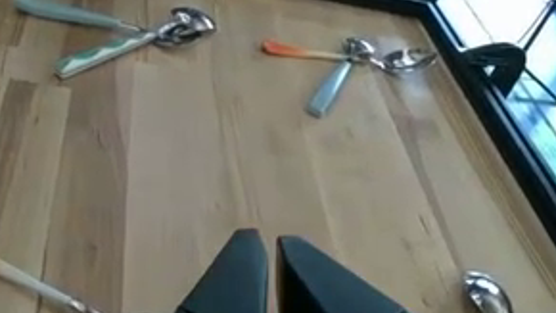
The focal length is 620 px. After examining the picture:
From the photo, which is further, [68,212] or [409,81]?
[409,81]

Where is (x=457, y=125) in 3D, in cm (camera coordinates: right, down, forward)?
(15.8, -2.7, 56.9)

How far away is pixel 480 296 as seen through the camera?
0.408 m

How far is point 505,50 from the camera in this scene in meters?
0.635

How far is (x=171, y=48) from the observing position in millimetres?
520

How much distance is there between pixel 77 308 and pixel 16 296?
3.2 centimetres

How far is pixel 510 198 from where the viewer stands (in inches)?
20.14

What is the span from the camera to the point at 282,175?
0.446 metres

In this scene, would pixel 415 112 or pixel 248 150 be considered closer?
pixel 248 150

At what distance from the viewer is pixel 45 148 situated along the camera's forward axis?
39.1cm

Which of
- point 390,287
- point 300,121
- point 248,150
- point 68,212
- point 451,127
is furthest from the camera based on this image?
point 451,127

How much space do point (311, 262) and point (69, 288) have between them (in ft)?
0.866

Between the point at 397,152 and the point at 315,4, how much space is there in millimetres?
228

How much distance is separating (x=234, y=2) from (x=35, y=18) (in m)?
0.200

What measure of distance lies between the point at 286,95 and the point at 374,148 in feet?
0.278

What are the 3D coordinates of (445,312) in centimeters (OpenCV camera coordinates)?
(10.4, 9.7, 39.9)

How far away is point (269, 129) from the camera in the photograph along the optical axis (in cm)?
47.9

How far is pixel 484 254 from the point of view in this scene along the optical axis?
0.451 meters

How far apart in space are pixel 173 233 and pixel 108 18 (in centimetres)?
22.5

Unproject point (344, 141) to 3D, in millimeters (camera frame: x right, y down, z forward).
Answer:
(51, -12, 499)

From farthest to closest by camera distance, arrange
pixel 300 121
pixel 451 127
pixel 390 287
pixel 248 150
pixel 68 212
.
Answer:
pixel 451 127, pixel 300 121, pixel 248 150, pixel 390 287, pixel 68 212

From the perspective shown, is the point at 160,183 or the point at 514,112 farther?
the point at 514,112

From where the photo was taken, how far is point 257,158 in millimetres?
450
